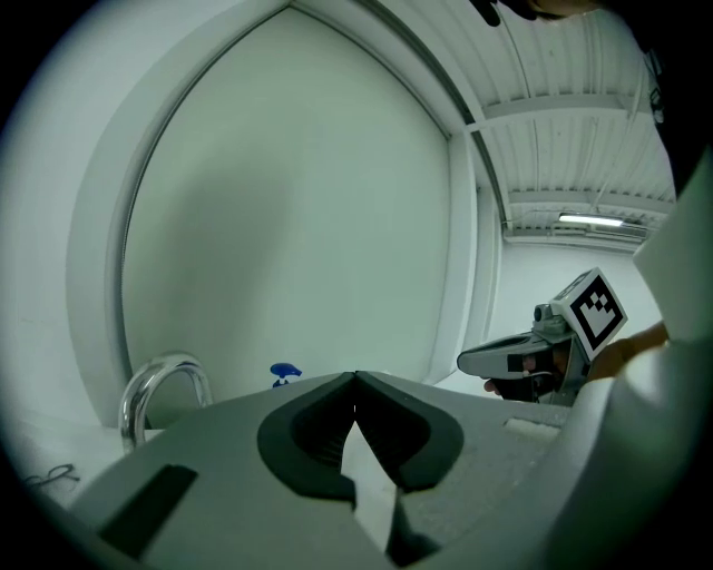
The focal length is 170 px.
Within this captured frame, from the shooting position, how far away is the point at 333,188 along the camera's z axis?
506 mm

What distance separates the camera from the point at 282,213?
413mm

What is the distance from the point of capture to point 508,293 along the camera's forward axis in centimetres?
298.3

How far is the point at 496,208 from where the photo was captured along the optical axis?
218.9cm

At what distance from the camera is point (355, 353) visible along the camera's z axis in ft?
2.132

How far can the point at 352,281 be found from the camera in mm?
601

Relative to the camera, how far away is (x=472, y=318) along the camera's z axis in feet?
5.957

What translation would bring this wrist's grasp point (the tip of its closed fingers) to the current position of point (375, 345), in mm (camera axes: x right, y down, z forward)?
(83, 210, 618)

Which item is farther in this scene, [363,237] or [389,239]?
[389,239]

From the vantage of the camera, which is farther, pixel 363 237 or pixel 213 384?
pixel 363 237

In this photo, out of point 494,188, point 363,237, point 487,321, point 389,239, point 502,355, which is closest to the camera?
point 502,355

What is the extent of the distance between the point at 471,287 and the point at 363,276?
1.036m

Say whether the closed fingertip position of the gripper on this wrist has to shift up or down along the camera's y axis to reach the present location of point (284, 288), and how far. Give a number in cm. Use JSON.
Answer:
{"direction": "up", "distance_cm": 4.8}

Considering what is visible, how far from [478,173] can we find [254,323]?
2.532 m

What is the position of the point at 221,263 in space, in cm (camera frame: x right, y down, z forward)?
(-31.4, -5.6, 33.2)

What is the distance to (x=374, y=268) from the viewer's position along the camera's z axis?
2.208ft

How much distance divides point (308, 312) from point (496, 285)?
9.729 ft

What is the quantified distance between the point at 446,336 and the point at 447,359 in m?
0.173

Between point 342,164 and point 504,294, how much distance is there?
4.252 meters

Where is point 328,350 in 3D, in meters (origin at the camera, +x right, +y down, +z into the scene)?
(-0.095, 0.219, 0.559)

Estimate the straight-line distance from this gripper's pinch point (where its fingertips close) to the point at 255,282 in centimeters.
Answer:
38.8

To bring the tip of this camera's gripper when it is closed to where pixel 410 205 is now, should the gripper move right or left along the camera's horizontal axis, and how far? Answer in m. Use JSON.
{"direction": "right", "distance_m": 0.278}

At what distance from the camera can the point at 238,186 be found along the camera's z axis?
32.9 cm

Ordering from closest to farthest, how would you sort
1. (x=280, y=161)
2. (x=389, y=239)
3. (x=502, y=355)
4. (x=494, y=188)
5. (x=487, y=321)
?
(x=502, y=355) → (x=280, y=161) → (x=389, y=239) → (x=494, y=188) → (x=487, y=321)

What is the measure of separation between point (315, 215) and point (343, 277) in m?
0.223

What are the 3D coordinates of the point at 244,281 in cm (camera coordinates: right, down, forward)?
(-27.4, -1.5, 37.3)
